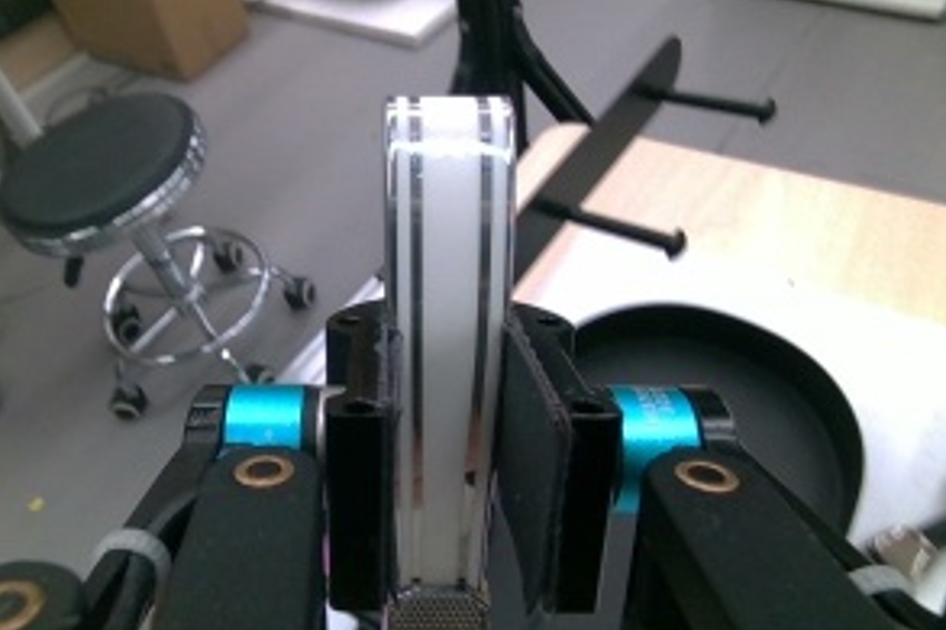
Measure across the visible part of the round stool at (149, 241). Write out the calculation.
Physical span ≈ 42.8 cm
Edges: (76, 118), (218, 357)
Span in pixels = sqrt((218 - 76)^2 + (357 - 118)^2) = 278 px
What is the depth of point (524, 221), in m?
0.21
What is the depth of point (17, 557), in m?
1.12
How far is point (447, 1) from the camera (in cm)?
187.6
